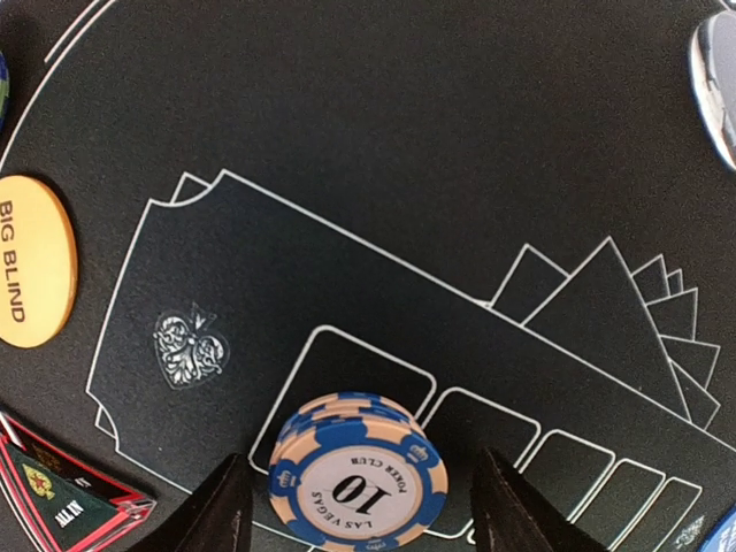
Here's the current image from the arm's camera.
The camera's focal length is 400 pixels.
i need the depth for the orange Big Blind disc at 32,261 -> 83 mm.
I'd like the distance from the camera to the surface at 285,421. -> 94 mm.
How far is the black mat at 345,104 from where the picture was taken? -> 84 mm.
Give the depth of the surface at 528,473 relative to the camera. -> 99 mm.
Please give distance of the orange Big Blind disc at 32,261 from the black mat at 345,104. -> 92 mm.
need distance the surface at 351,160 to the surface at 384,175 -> 8 mm.
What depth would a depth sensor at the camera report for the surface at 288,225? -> 88 mm.
